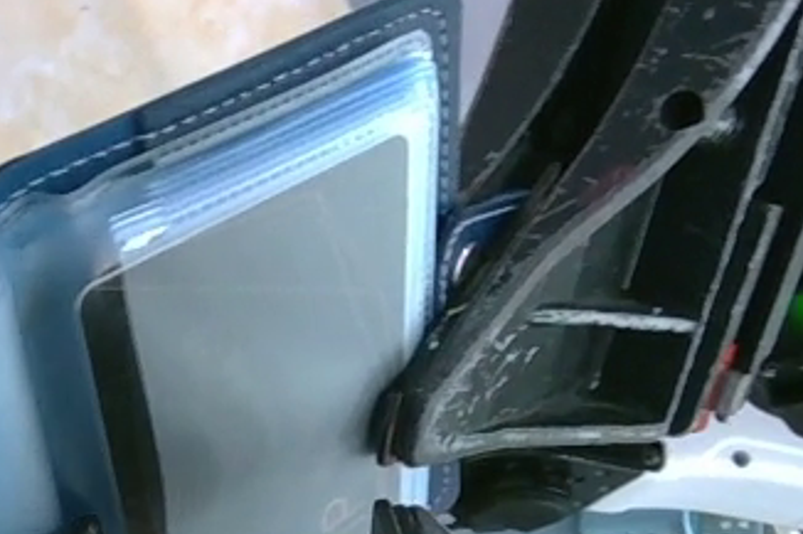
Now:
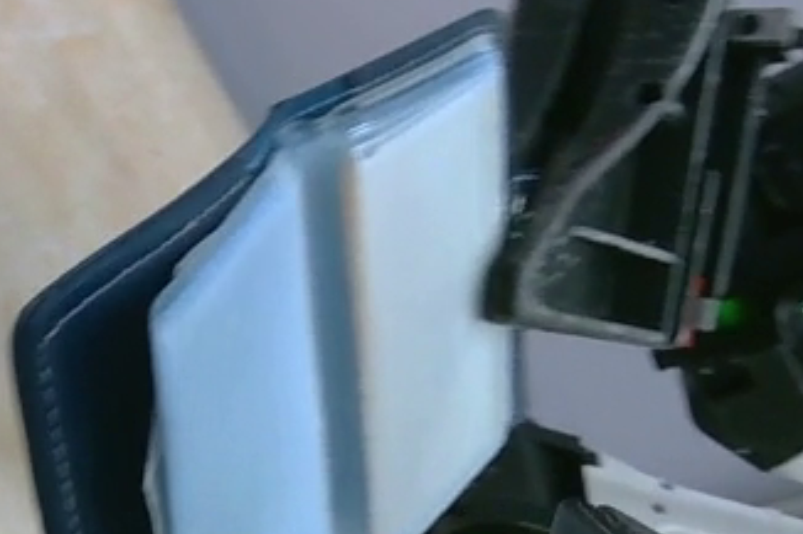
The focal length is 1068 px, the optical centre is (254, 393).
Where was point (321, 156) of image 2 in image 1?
moved
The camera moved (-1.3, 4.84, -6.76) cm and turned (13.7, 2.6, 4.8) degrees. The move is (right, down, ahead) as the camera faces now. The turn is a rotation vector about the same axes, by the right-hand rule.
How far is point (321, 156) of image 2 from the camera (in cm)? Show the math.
Same point in image 1: it moved, so can't triangulate
Depth ≈ 17.9 cm
